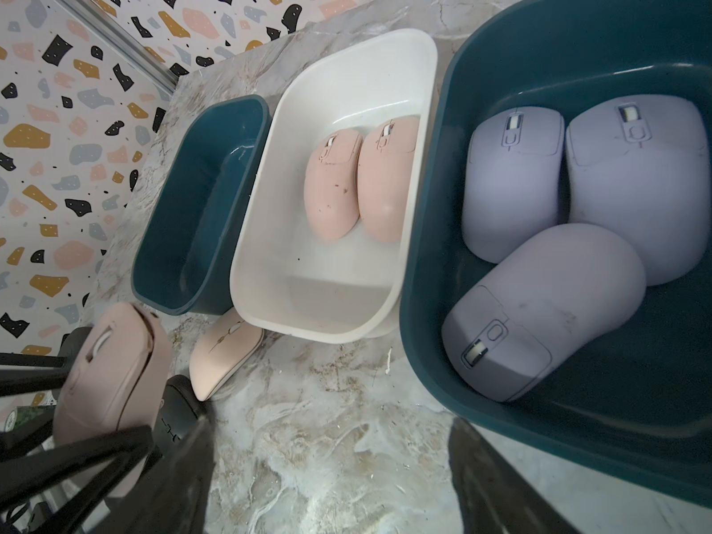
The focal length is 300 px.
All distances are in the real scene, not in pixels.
Query: Point [635, 264] to point [10, 264], how far?
Result: About 32.6 inches, straight-line.
Query: Is point [263, 315] further away from the camera than point [93, 105]? Return a boolean.
Result: False
Query: I'd like the distance from the camera to point [635, 264].
Result: Around 6.5 inches.
Query: is point [338, 143] behind point [10, 264] depth-wise
Return a boolean.
Result: False
Query: What is the distance between the camera and point [321, 23]?
Result: Estimated at 16.6 inches.
Query: Guess how far point [306, 460] is from the lens.
Result: Its depth is about 9.7 inches.
